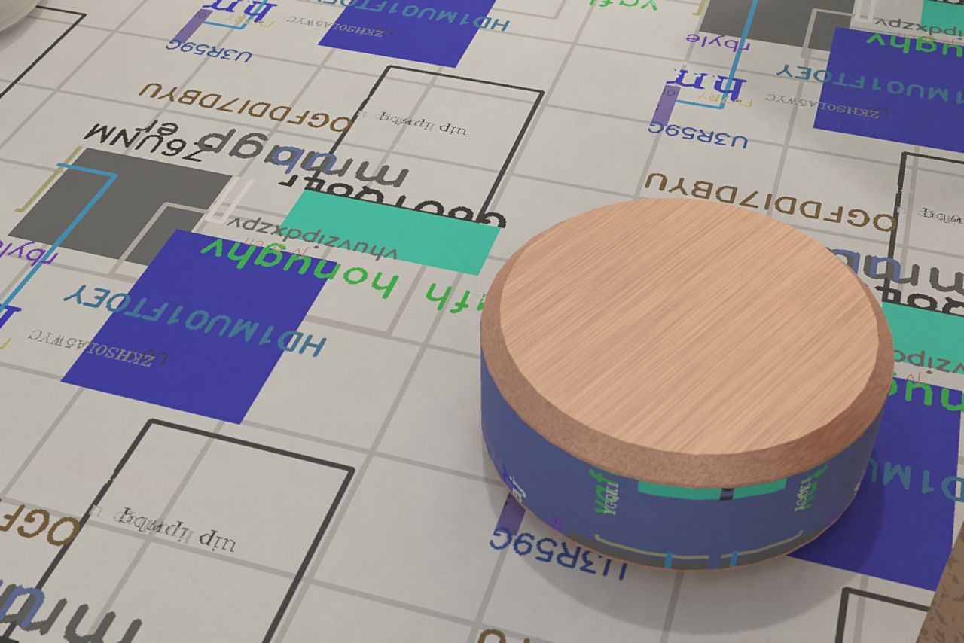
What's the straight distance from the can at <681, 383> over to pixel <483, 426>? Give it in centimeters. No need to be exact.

5 cm

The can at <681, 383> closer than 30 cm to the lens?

Yes

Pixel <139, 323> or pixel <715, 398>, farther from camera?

Pixel <139, 323>

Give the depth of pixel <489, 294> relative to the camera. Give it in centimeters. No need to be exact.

28 cm

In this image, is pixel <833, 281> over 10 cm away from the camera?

Yes

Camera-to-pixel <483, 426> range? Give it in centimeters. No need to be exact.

28 cm

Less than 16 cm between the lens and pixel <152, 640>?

No

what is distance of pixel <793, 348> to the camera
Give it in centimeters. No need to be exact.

26 cm

